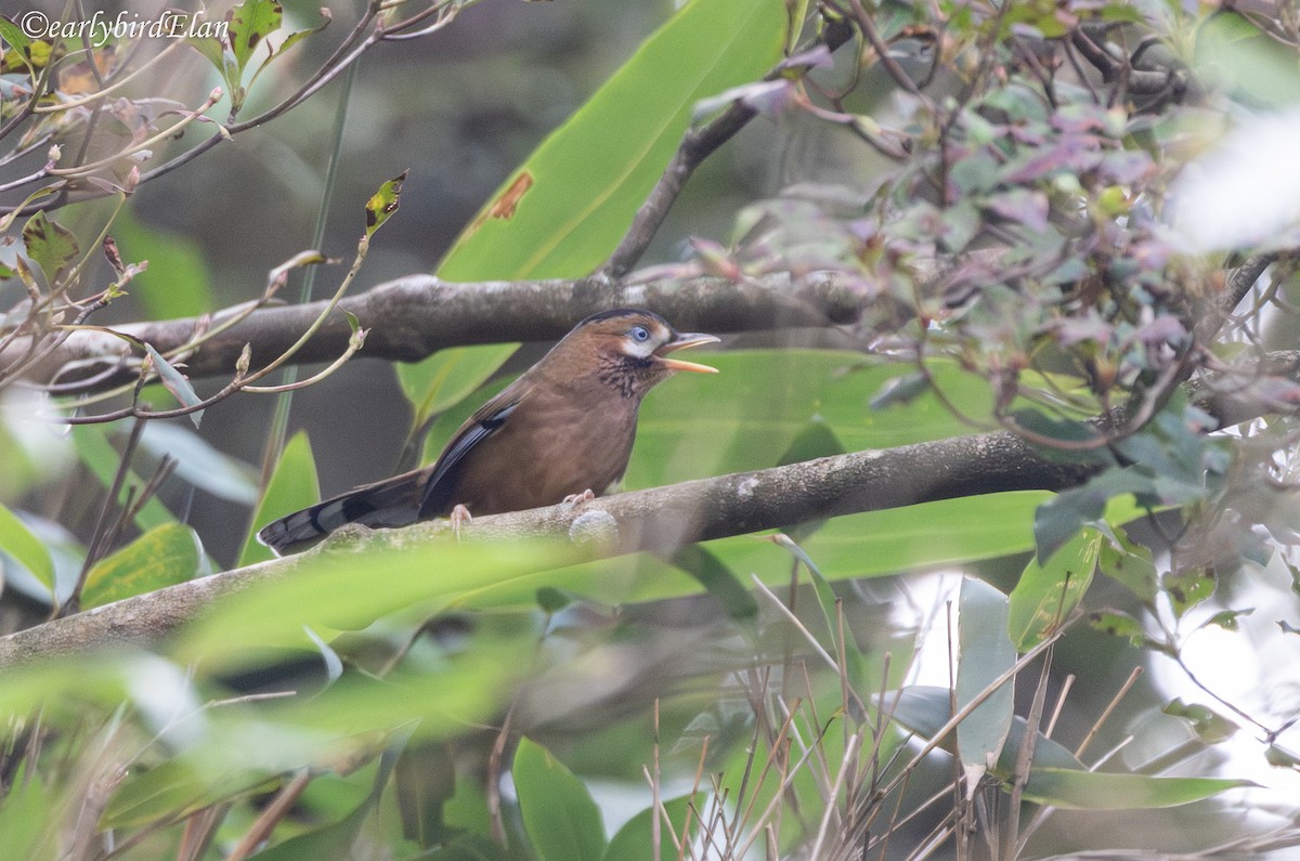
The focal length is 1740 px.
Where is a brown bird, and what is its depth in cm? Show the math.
Location: (522, 433)
Endpoints: (277, 550), (710, 336)
Apparent size = sqrt((710 - 277)**2 + (550 - 336)**2) = 483 px
Physical size ~ 23.8 cm
Depth = focal length * physical size / apparent size = 1740 * 23.8 / 483 = 85.7 cm
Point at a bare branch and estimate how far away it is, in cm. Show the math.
Location: (455, 318)
Endpoints: (0, 357), (858, 292)
Apparent size = sqrt((858 - 0)**2 + (357 - 292)**2) = 860 px
Physical size ~ 42.4 cm
Depth = focal length * physical size / apparent size = 1740 * 42.4 / 860 = 85.8 cm
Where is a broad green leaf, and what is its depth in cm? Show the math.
Location: (832, 552)
Endpoints: (453, 600), (1139, 511)
Apparent size = sqrt((1139 - 453)**2 + (600 - 511)**2) = 692 px
Physical size ~ 29.0 cm
Depth = focal length * physical size / apparent size = 1740 * 29.0 / 692 = 72.9 cm
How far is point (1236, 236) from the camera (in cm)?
60.5
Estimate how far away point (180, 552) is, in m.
0.84
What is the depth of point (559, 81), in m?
0.98
